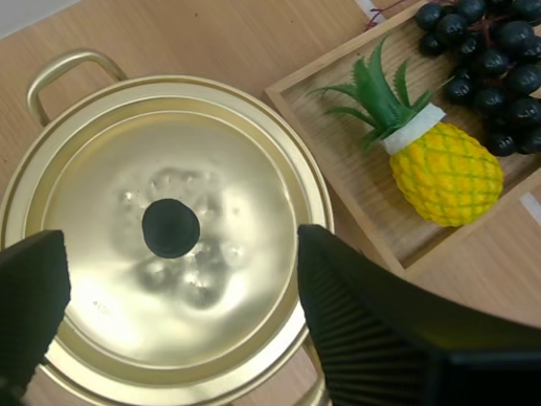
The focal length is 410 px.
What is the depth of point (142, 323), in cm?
19.9
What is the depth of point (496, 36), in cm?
28.4
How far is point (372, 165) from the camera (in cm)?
29.8
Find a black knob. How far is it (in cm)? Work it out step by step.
Position in the image: (170, 227)
Edge pixels: (170, 199), (170, 257)
Apparent span = 257 - 199 = 58 px
Actual span ≈ 2.8 cm
Depth = focal length · actual span / apparent span = 410 · 2.8 / 58 = 19.8 cm
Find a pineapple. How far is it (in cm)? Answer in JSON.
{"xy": [436, 170], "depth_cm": 24.4}
